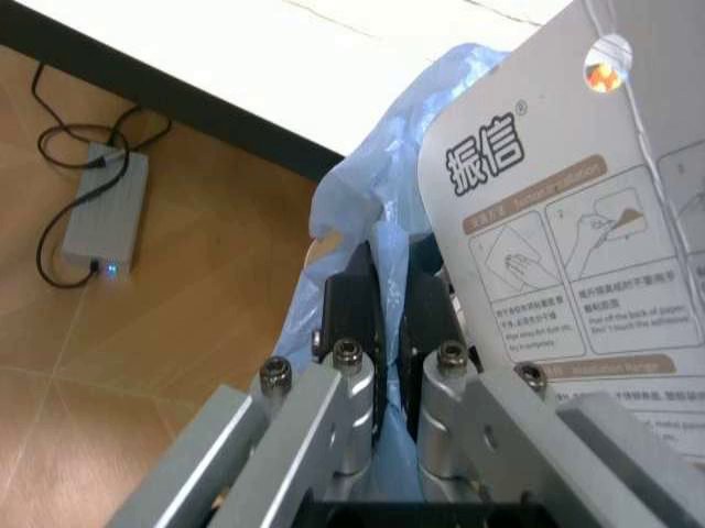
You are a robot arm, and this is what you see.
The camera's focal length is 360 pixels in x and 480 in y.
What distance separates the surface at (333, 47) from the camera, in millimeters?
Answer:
Around 279 millimetres.
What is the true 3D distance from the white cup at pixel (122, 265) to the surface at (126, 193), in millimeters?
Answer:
I don't see any white cup in this image.
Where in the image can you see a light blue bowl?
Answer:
No light blue bowl in view, so I can't say.
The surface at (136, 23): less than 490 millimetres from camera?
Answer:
Yep.
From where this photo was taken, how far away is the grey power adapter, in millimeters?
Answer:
Around 877 millimetres.
